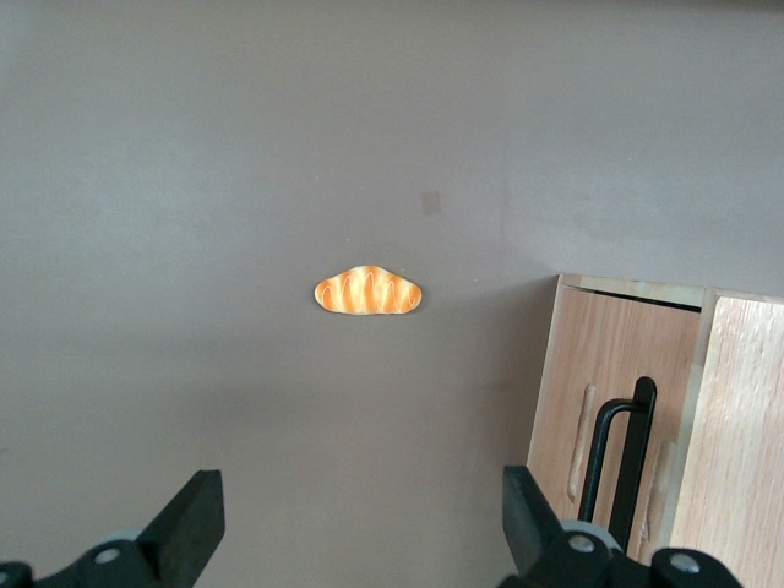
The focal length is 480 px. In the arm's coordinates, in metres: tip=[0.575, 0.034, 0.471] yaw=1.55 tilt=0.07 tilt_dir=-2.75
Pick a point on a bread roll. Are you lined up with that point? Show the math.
Bread roll: at (368, 292)
Going straight down, the gripper lands at: (394, 308)
Error right in the image ~ -0.032 m
Error up in the image ~ 0.021 m
Image right, in the arm's axes = (cos(yaw), sin(yaw)) = (cos(1.55), sin(1.55)) = (0.021, 1.000)
Image up, in the arm's axes = (-sin(yaw), cos(yaw)) = (-1.000, 0.021)
Move = error right * image right + error up * image up = -0.032 * (0.021, 1.000) + 0.021 * (-1.000, 0.021) = (-0.022, -0.032) m
Goal = tip + move = (0.575, 0.034) + (-0.022, -0.032) = (0.553, 0.002) m
Length of the move = sqrt((-0.022)**2 + (-0.032)**2) = 0.039 m
Lined up (within 0.02 m)? 0.039 >= 0.02, so no
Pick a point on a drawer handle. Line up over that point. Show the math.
Drawer handle: at (620, 459)
Going straight down, the gripper lands at: (394, 308)
Error right in the image ~ 0.196 m
Error up in the image ~ -0.108 m
Image right, in the arm's axes = (cos(yaw), sin(yaw)) = (cos(1.55), sin(1.55)) = (0.021, 1.000)
Image up, in the arm's axes = (-sin(yaw), cos(yaw)) = (-1.000, 0.021)
Move = error right * image right + error up * image up = 0.196 * (0.021, 1.000) + (-0.108) * (-1.000, 0.021) = (0.112, 0.194) m
Goal = tip + move = (0.575, 0.034) + (0.112, 0.194) = (0.687, 0.228) m
Length of the move = sqrt(0.112**2 + 0.194**2) = 0.224 m
Lined up before moving (within 0.02 m)? 0.224 >= 0.02, so no
